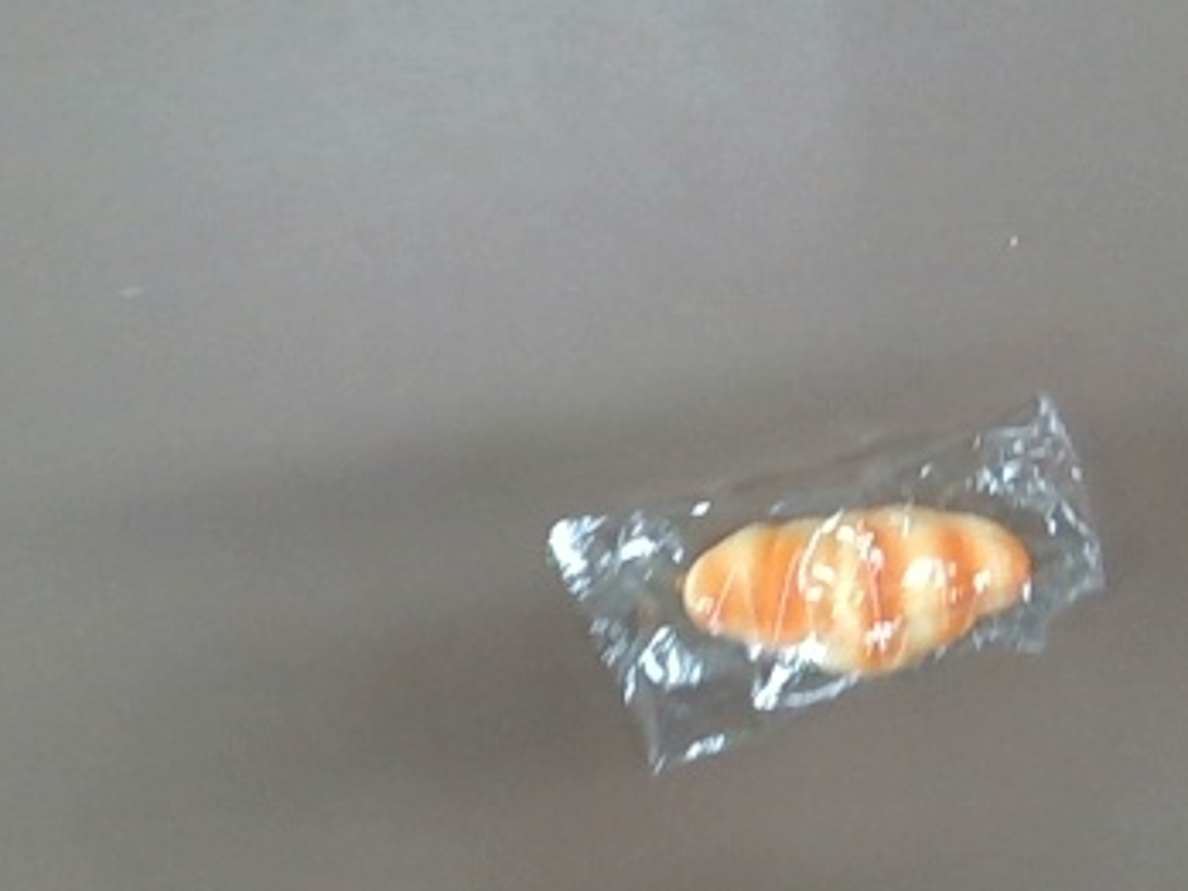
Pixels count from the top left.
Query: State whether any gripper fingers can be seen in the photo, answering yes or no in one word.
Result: No
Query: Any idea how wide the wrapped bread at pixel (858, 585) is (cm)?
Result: 8.7 centimetres
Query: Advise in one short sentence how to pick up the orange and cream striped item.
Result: Grip it gently around the middle so it isn't squashed.
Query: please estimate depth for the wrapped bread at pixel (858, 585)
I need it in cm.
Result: 51.2 centimetres
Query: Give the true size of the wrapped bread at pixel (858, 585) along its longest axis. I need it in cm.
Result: 20.5 centimetres
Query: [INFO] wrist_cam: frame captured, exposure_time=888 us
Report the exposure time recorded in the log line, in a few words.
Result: 888 us
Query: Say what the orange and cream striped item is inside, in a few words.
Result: A clear plastic wrapper
